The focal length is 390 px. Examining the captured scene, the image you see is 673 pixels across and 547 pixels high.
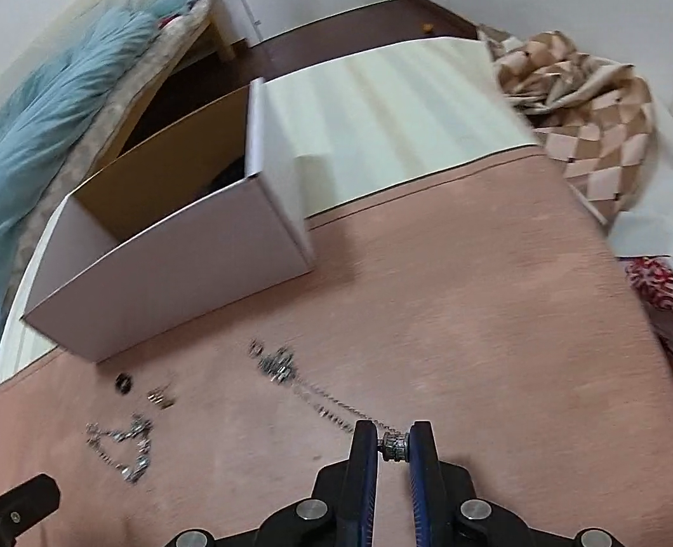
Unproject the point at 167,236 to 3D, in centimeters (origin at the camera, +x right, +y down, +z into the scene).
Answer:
(-8.0, -1.9, 17.3)

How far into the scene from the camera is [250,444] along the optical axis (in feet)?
0.543

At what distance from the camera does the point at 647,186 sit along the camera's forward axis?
48.4 centimetres

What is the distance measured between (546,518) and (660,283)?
1.485ft

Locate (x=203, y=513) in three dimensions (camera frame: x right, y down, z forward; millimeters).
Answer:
(-67, 108, 152)

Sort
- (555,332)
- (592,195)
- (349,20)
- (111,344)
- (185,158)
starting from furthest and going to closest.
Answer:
(349,20) → (592,195) → (185,158) → (111,344) → (555,332)

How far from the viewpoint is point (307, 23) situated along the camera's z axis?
2.049 metres

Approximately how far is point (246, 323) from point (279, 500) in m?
0.095

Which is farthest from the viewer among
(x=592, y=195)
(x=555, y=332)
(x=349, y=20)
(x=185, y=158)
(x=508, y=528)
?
(x=349, y=20)

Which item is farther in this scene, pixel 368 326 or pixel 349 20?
pixel 349 20

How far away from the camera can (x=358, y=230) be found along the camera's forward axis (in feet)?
0.721

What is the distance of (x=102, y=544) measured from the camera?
6.16 inches

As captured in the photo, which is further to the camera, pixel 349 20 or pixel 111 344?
pixel 349 20

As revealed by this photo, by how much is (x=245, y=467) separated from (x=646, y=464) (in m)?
0.174

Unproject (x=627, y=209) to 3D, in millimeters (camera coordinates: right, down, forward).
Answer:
(452, -122, 491)

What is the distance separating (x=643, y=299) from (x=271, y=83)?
1.833 ft

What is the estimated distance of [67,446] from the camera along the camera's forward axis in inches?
8.10

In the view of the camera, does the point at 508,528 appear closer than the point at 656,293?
Yes

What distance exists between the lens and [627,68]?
463mm

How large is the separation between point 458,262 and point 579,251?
6.3 centimetres

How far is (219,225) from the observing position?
17.5 cm

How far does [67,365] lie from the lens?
251 mm

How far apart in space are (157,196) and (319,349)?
0.637 ft
